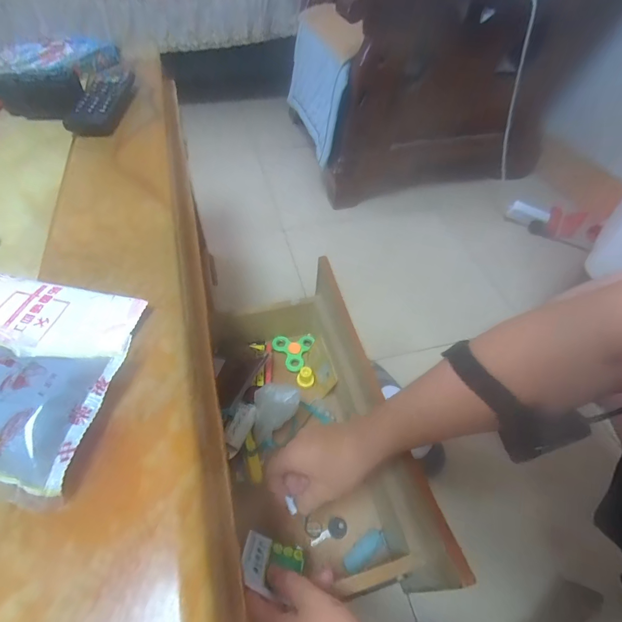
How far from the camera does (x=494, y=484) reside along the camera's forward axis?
605mm

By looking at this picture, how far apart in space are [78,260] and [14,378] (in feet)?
0.410

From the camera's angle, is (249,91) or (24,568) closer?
(24,568)

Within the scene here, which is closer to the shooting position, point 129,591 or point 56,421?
point 129,591

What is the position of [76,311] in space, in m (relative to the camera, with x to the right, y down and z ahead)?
(-0.152, 0.001, 0.231)

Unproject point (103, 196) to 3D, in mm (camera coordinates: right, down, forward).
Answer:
(-189, -104, 324)

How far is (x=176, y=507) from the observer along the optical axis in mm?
171

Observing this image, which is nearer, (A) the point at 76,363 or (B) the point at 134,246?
(A) the point at 76,363

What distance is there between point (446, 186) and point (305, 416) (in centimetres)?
103.1

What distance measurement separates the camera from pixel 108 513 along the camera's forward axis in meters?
0.169

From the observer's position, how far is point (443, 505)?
61.0 centimetres

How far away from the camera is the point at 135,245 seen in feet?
0.943

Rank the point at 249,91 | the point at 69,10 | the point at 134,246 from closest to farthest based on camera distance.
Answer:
the point at 134,246 < the point at 69,10 < the point at 249,91

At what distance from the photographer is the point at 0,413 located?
0.554 feet

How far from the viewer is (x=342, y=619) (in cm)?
26.1

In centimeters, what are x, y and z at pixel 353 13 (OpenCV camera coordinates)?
(10.2, -71.1, 85.1)

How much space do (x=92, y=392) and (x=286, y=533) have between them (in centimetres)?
32.8

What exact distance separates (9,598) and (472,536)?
0.638m

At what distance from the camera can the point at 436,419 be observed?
0.305m

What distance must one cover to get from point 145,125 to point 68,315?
0.288 m

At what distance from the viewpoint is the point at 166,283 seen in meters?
0.267

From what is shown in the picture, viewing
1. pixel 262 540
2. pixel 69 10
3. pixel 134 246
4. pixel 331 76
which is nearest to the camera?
pixel 134 246

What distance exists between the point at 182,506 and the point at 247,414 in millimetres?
300
